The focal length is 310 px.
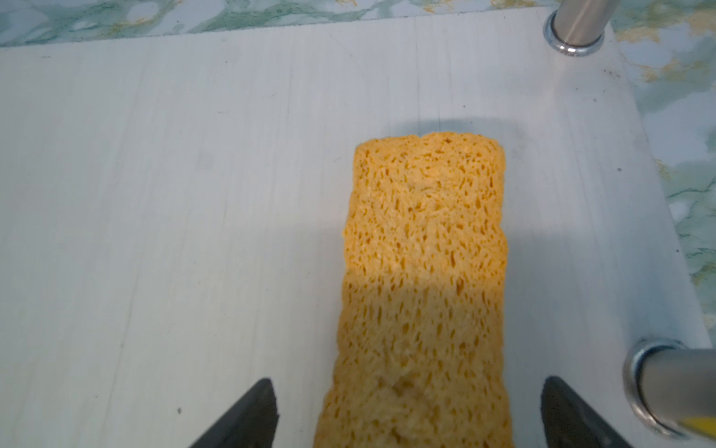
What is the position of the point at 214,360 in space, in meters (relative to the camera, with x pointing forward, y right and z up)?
(0.136, -0.056, -0.051)

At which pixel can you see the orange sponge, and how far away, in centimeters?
(423, 235), 10.0 centimeters

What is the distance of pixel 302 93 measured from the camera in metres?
0.168

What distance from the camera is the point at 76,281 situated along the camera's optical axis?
159 mm

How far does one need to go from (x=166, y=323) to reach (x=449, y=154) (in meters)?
0.132

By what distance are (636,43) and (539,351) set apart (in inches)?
9.97

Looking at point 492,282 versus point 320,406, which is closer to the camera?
point 492,282

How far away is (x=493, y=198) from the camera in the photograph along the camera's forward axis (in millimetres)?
100

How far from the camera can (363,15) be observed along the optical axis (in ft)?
0.868

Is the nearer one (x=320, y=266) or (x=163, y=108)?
(x=320, y=266)

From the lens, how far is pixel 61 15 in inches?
12.79

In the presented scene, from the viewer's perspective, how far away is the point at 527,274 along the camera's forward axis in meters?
0.119

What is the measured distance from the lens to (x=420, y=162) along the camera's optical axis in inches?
4.22

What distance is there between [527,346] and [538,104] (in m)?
0.107

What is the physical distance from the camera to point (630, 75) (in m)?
0.202

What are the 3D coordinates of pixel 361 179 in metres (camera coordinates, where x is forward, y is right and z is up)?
(0.111, 0.003, 0.015)

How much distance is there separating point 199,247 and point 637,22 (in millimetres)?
342
